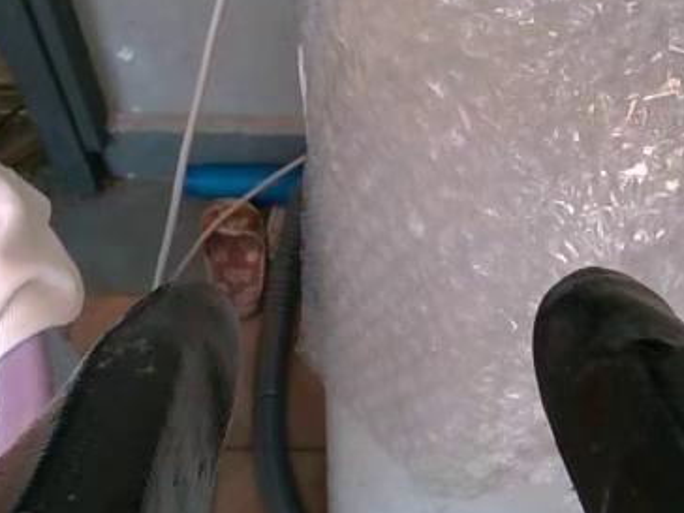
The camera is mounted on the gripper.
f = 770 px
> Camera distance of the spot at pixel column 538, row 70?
17.1 cm.
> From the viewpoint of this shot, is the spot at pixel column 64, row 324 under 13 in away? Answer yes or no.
Yes.
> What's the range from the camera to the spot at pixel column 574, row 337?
9.2 cm.
